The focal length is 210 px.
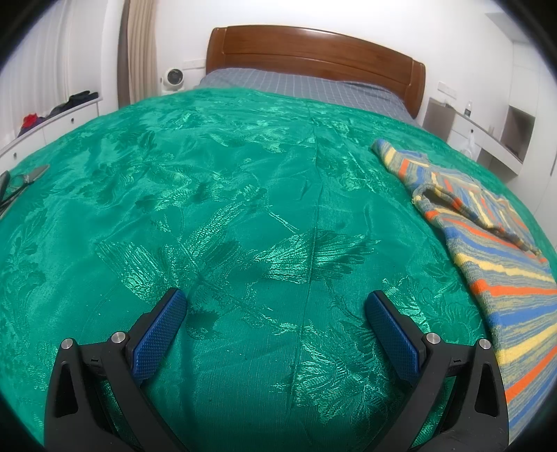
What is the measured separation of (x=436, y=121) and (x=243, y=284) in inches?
81.79

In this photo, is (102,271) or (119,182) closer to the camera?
(102,271)

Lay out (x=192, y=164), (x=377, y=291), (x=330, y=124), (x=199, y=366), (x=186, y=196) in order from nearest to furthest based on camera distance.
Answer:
(x=199, y=366)
(x=377, y=291)
(x=186, y=196)
(x=192, y=164)
(x=330, y=124)

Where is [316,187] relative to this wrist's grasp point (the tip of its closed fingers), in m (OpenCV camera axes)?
(0.033, -0.071, 0.037)

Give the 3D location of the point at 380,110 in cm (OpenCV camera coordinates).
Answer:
(62.9, -73.5, 103.8)

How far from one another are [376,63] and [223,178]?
1.83 m

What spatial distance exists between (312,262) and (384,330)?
50 mm

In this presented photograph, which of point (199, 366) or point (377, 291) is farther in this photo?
point (377, 291)

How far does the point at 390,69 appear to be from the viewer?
116.6 centimetres

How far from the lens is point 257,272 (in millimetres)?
101

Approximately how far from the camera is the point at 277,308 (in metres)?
0.09

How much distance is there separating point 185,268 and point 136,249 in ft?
0.11

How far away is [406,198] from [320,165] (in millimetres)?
92

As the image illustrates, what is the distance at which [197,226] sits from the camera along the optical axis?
119mm

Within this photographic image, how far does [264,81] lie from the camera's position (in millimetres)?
1095

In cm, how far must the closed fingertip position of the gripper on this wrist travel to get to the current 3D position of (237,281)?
4.0

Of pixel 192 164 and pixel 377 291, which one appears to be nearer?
pixel 377 291

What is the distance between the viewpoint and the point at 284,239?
0.389 ft

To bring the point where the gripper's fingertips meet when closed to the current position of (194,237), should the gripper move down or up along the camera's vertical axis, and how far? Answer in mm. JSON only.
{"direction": "up", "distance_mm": 32}

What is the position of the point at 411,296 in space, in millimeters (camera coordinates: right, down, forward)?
(75, 36, 99)

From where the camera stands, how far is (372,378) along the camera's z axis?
0.07 meters

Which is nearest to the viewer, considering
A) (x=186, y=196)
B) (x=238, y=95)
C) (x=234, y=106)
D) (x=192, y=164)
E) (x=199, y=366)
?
(x=199, y=366)

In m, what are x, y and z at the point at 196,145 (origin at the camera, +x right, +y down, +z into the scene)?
(-0.089, -0.098, 0.216)

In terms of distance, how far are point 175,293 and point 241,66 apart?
1812mm

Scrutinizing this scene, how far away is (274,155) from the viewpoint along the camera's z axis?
0.21m

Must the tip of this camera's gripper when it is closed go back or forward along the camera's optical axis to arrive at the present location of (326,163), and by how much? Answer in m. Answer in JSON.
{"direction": "forward", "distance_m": 0.079}

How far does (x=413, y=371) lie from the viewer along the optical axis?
0.05m
